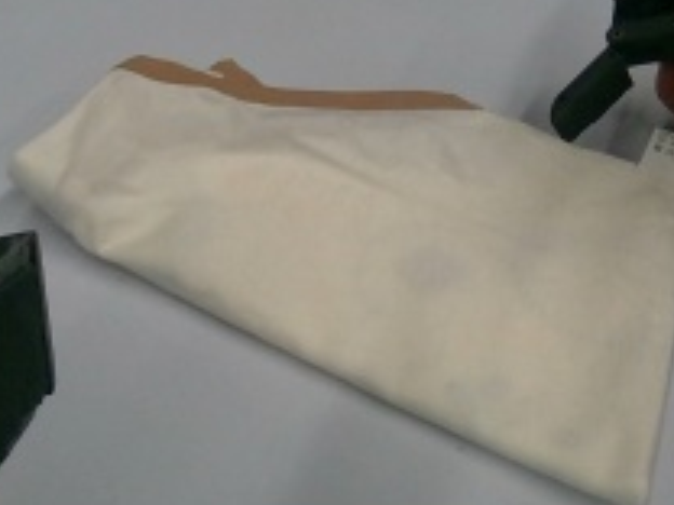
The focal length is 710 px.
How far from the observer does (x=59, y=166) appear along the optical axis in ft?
0.791

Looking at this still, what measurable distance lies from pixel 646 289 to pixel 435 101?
0.390 feet

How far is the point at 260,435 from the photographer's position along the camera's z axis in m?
0.215

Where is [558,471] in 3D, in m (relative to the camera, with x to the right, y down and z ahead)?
(0.065, 0.064, 0.212)

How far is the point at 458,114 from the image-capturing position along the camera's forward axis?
1.003 feet

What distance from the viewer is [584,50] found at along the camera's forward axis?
1.269 ft

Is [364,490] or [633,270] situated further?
[633,270]

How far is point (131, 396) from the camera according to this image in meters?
0.218

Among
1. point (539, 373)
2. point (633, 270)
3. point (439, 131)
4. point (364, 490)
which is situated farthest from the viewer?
point (439, 131)

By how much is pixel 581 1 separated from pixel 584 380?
282mm

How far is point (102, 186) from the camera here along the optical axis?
24.5cm

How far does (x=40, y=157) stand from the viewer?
0.791 ft

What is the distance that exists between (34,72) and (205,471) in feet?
0.680

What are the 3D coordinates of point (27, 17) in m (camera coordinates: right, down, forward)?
(-0.154, -0.117, 0.341)

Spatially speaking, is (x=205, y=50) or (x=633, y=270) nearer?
(x=633, y=270)

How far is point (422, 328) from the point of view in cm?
24.0

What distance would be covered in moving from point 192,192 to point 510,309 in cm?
12.3
